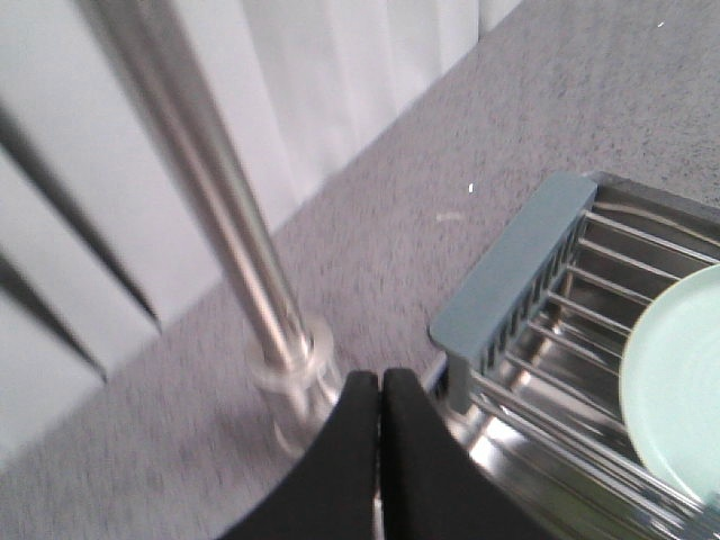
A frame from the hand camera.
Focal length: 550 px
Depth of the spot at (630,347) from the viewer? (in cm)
Around 38 centimeters.
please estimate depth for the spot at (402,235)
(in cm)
Around 43 centimeters.
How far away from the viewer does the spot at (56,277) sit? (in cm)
Around 30 centimeters.
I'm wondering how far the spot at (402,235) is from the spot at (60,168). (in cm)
Around 24 centimeters.
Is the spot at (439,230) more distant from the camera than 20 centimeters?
Yes.
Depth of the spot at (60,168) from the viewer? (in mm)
Around 278 millimeters.
